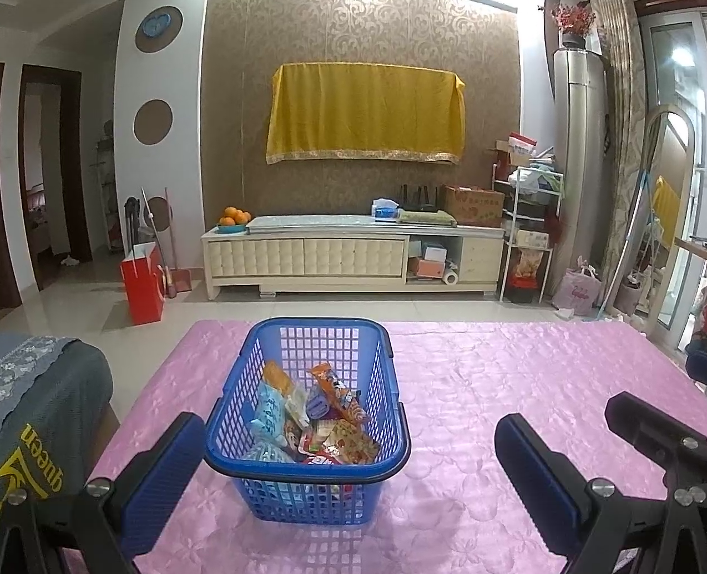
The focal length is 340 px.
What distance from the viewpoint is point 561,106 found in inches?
63.24

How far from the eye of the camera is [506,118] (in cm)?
185.7

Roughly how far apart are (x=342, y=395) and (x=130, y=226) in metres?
2.11

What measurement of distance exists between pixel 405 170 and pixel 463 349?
1599 mm

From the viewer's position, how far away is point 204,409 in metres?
0.45

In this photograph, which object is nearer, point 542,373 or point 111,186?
point 542,373

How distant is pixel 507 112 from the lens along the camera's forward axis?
6.032 feet

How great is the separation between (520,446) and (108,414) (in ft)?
2.89

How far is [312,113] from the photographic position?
1.77 meters

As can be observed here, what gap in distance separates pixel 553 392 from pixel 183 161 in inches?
86.58

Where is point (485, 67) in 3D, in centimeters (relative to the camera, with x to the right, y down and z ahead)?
(84.2, -142.6, 172.9)

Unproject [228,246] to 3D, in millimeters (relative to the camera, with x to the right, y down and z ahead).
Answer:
(-677, -227, 1753)

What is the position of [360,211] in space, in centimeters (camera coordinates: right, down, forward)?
(4.4, -47.3, 208.0)

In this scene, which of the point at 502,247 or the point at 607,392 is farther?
the point at 502,247

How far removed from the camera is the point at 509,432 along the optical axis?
3.69 inches

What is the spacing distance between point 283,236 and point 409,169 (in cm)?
87.9

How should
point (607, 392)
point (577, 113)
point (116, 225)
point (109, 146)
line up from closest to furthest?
1. point (607, 392)
2. point (577, 113)
3. point (109, 146)
4. point (116, 225)

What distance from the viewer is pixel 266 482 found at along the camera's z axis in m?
0.24

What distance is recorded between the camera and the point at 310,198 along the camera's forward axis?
6.691 feet

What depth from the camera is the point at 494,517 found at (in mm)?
289

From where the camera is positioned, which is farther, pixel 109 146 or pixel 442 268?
pixel 109 146

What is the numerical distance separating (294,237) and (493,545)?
5.444ft

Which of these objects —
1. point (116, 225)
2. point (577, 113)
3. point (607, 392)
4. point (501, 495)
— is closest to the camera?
point (501, 495)
